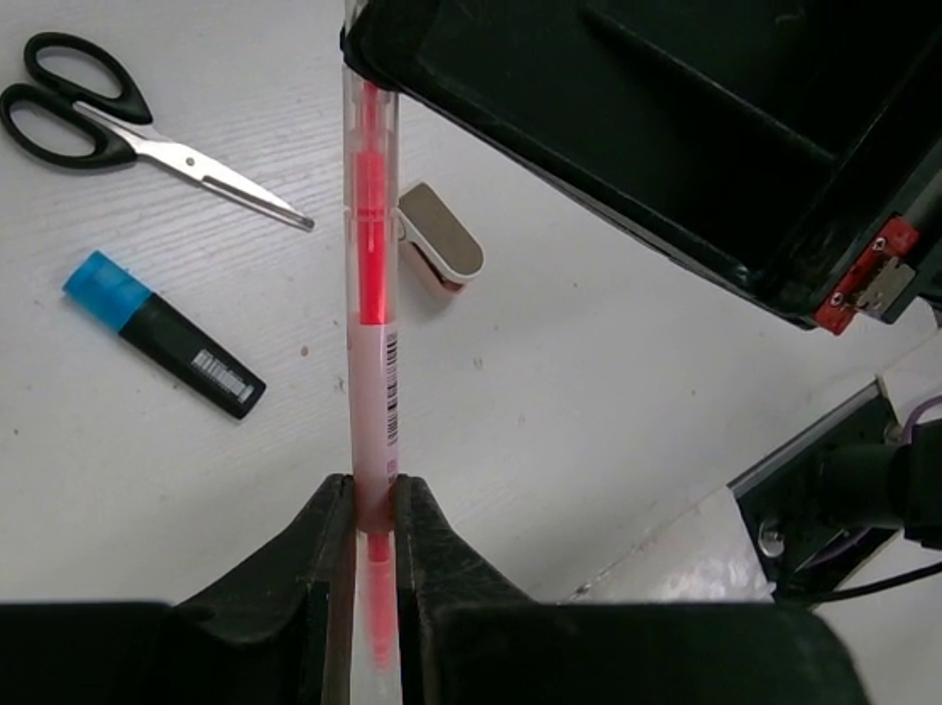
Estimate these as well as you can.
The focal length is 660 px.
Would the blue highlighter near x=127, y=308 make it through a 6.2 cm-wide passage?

yep

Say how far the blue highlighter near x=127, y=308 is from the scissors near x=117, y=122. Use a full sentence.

The distance of the blue highlighter near x=127, y=308 from the scissors near x=117, y=122 is about 9.7 cm.

